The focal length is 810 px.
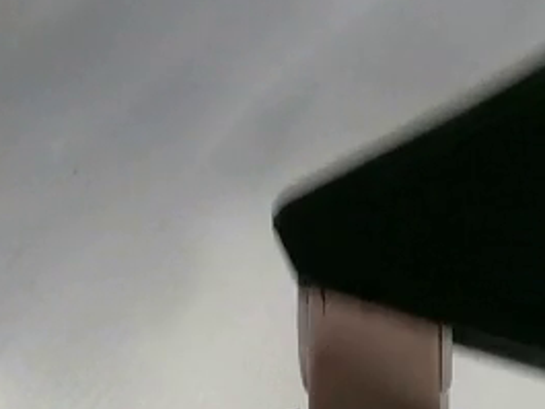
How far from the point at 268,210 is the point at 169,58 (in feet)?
0.21

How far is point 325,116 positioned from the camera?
1.067ft

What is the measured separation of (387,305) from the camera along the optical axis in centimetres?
10.2

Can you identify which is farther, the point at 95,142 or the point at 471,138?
the point at 95,142

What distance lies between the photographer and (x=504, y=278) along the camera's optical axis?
0.324 ft

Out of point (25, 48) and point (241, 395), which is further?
point (241, 395)

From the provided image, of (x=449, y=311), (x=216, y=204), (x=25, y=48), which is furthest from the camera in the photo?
(x=216, y=204)

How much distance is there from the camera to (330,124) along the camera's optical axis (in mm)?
326

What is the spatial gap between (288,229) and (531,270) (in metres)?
0.03

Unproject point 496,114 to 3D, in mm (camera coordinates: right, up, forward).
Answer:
(28, 11, 99)

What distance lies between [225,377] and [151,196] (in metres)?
0.07

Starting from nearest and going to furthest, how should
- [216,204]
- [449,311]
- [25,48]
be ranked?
[449,311] < [25,48] < [216,204]

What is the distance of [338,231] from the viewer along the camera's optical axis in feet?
0.34

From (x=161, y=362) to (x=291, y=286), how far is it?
58 millimetres

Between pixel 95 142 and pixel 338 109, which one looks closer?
pixel 95 142

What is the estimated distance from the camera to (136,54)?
0.30 metres

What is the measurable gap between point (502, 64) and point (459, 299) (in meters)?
0.28

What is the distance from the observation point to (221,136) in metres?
0.31

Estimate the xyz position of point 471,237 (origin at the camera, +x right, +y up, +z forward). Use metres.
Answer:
(0.025, -0.004, 0.100)

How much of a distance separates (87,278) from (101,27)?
8.5 cm

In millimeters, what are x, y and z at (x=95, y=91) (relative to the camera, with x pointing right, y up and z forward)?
(-58, 37, 293)

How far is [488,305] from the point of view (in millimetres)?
99

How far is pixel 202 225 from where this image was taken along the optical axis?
309 millimetres
